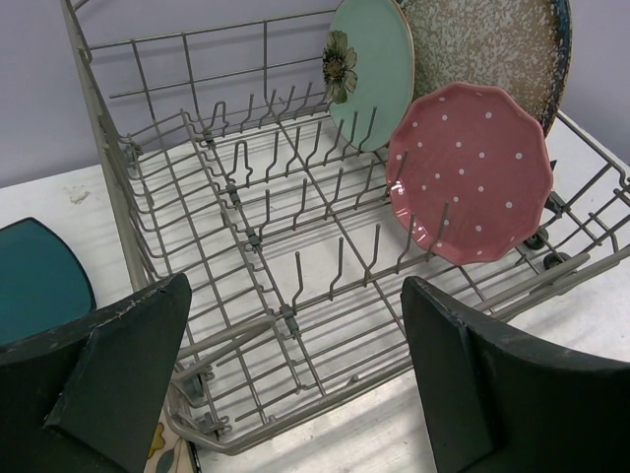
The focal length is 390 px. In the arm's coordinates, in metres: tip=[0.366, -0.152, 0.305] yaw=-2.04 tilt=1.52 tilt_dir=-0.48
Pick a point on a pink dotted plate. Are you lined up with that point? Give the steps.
Pink dotted plate: at (469, 158)
Where the gripper would land if it went straight down: (277, 429)
Offset right in the picture: about 0.191 m
Offset up in the picture: about 0.243 m
Picture right, in the arm's axes = (cos(yaw), sin(yaw)) = (cos(-2.04), sin(-2.04)) = (-0.452, -0.892)
Picture up, in the arm's axes = (-sin(yaw), cos(yaw)) = (0.892, -0.452)
Move = offset right * picture right + offset up * picture up = 0.191 * (-0.452, -0.892) + 0.243 * (0.892, -0.452) = (0.130, -0.280) m
Target = tip + move = (0.366, -0.152) + (0.130, -0.280) = (0.496, -0.432) m
Length of the move = sqrt(0.130^2 + (-0.280)^2) = 0.309 m
Lined up (within 0.02 m)? 0.309 >= 0.02, so no
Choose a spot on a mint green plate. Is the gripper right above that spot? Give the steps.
Mint green plate: at (368, 51)
Where the gripper would land if it went straight down: (277, 429)
Offset right in the picture: about 0.095 m
Offset up in the picture: about 0.420 m
Picture right, in the arm's axes = (cos(yaw), sin(yaw)) = (cos(-2.04), sin(-2.04)) = (-0.452, -0.892)
Picture up, in the arm's axes = (-sin(yaw), cos(yaw)) = (0.892, -0.452)
Move = offset right * picture right + offset up * picture up = 0.095 * (-0.452, -0.892) + 0.420 * (0.892, -0.452) = (0.332, -0.275) m
Target = tip + move = (0.366, -0.152) + (0.332, -0.275) = (0.698, -0.427) m
Length of the move = sqrt(0.332^2 + (-0.275)^2) = 0.431 m
Lined up (within 0.02 m)? 0.431 >= 0.02, so no
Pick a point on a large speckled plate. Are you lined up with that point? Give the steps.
Large speckled plate: at (510, 44)
Where the gripper would land if it went straight down: (277, 429)
Offset right in the picture: about 0.212 m
Offset up in the picture: about 0.309 m
Picture right, in the arm's axes = (cos(yaw), sin(yaw)) = (cos(-2.04), sin(-2.04)) = (-0.452, -0.892)
Picture up, in the arm's axes = (-sin(yaw), cos(yaw)) = (0.892, -0.452)
Move = offset right * picture right + offset up * picture up = 0.212 * (-0.452, -0.892) + 0.309 * (0.892, -0.452) = (0.180, -0.329) m
Target = tip + move = (0.366, -0.152) + (0.180, -0.329) = (0.546, -0.481) m
Length of the move = sqrt(0.180^2 + (-0.329)^2) = 0.375 m
Lined up (within 0.02 m)? 0.375 >= 0.02, so no
